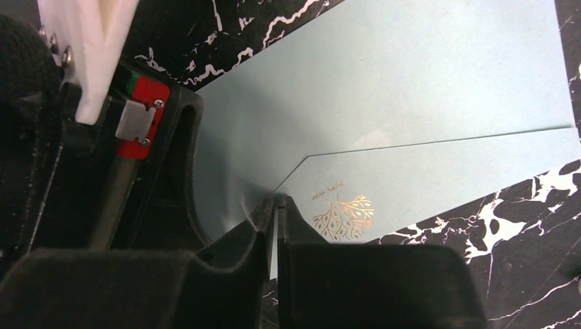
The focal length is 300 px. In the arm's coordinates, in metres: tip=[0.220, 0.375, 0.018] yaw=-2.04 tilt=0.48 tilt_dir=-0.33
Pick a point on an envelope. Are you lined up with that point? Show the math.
Envelope: at (414, 79)
Where the gripper would land: (276, 199)
Error right in the picture ~ 0.060 m
Error up in the picture ~ 0.061 m
Picture right, in the arm's axes = (cos(yaw), sin(yaw)) = (cos(-2.04), sin(-2.04)) = (-0.452, -0.892)
Picture up, in the arm's axes = (-sin(yaw), cos(yaw)) = (0.892, -0.452)
Move = error right * picture right + error up * picture up = 0.060 * (-0.452, -0.892) + 0.061 * (0.892, -0.452) = (0.027, -0.081) m
Target = tip + move = (0.220, 0.375) + (0.027, -0.081) = (0.247, 0.294) m
Distance to move = sqrt(0.027**2 + (-0.081)**2) = 0.085 m
Lined up (within 0.02 m)? 0.085 >= 0.02, so no
